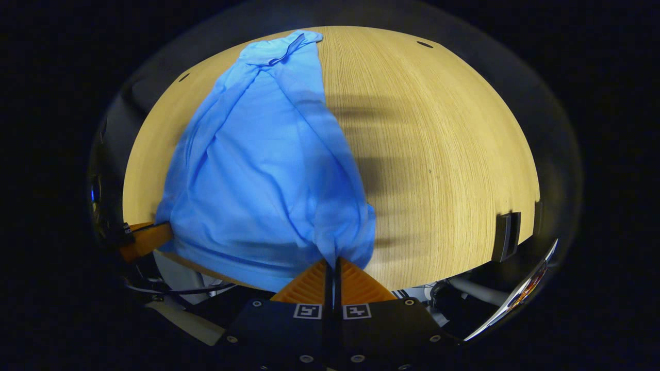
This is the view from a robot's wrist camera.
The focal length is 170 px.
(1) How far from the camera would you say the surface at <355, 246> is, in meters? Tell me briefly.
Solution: Looking through the camera, the surface at <355, 246> is about 0.141 m away.
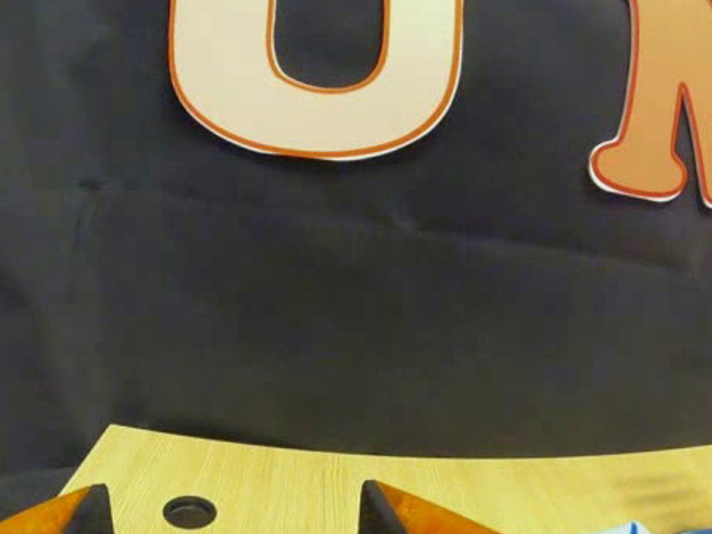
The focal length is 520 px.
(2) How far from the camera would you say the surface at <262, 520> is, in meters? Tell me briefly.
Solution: Looking through the camera, the surface at <262, 520> is about 0.463 m away.
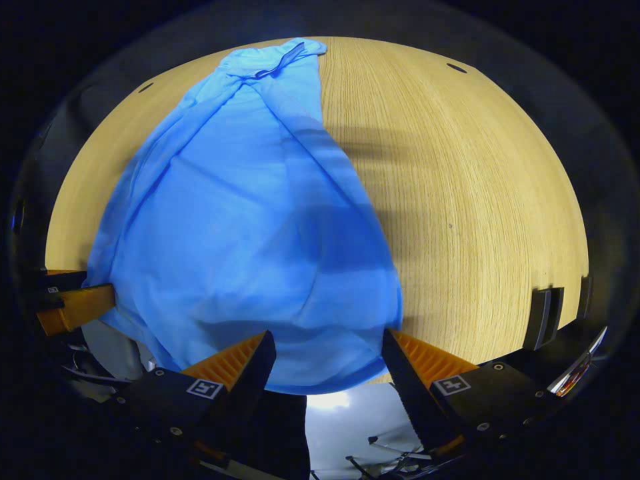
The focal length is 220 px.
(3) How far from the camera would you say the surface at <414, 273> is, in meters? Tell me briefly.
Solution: Looking through the camera, the surface at <414, 273> is about 0.143 m away.
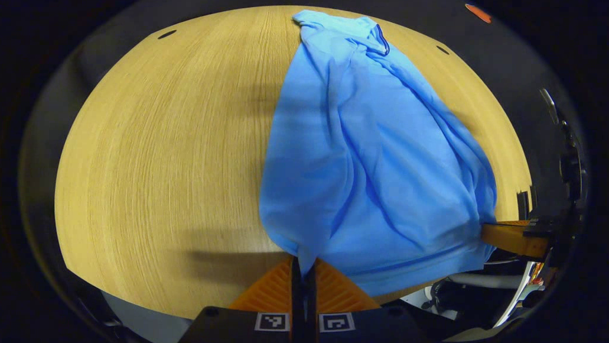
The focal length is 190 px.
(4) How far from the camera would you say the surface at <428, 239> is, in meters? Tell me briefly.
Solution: Looking through the camera, the surface at <428, 239> is about 0.147 m away.
